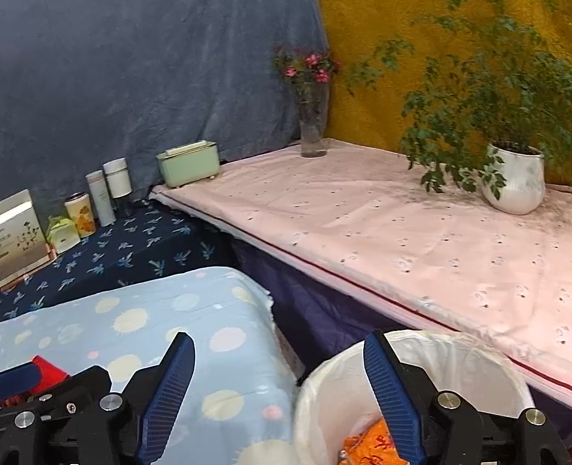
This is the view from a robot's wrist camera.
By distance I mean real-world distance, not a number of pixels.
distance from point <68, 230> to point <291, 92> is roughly 98.5 centimetres
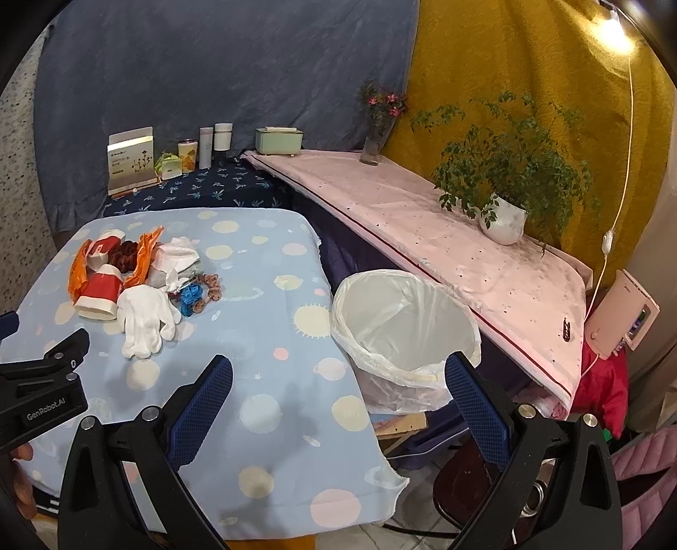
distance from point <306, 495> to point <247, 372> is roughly 15.9 centimetres
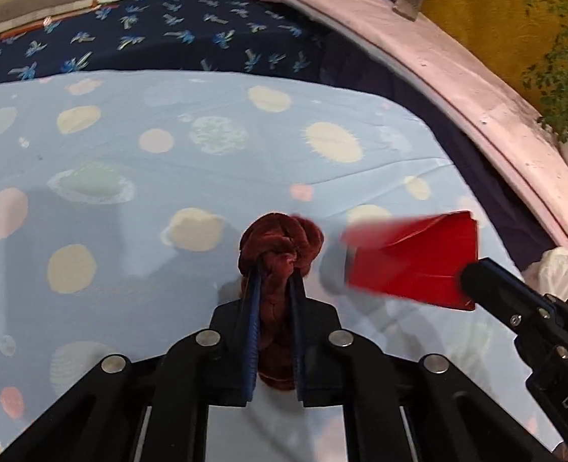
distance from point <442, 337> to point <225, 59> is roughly 54.7 centimetres
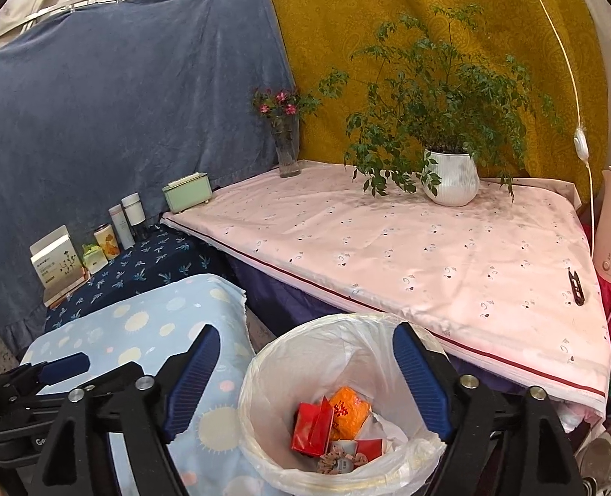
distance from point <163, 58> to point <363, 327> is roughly 125.4 centimetres
